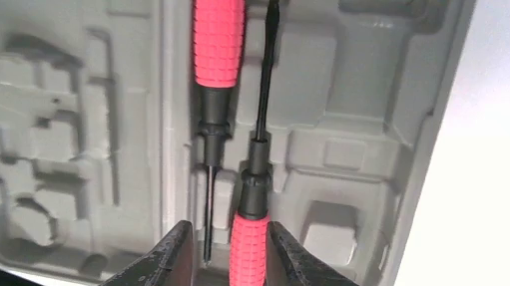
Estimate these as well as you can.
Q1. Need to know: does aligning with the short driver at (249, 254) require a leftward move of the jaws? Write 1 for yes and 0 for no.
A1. 0

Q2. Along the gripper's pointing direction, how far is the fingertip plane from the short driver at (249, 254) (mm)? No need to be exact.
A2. About 25 mm along the axis.

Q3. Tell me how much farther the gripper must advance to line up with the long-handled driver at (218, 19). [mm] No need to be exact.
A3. Around 81 mm to go.

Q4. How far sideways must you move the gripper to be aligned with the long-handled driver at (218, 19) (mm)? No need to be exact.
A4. Close to 4 mm left.

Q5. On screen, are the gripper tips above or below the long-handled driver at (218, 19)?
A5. The gripper tips appear below the long-handled driver at (218, 19) in the photo.

